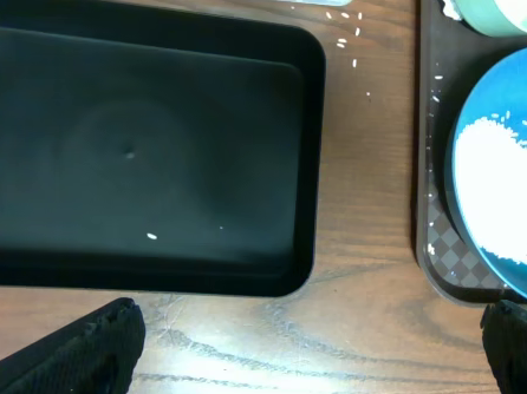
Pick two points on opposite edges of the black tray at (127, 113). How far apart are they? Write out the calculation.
Real size: about 18.9 cm
Opposite edges: (117, 288), (129, 5)
Apparent size = sqrt((129 - 117)^2 + (288 - 5)^2) = 283 px
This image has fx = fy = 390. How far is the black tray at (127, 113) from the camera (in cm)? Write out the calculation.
Distance from the camera = focal length * real size / apparent size = 390 * 18.9 / 283 = 26.0 cm
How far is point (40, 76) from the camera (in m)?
0.27
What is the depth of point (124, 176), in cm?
27.0
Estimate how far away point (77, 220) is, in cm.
26.1
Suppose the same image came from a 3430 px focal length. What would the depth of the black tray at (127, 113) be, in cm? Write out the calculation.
Distance from the camera = focal length * real size / apparent size = 3430 * 18.9 / 283 = 229.1 cm
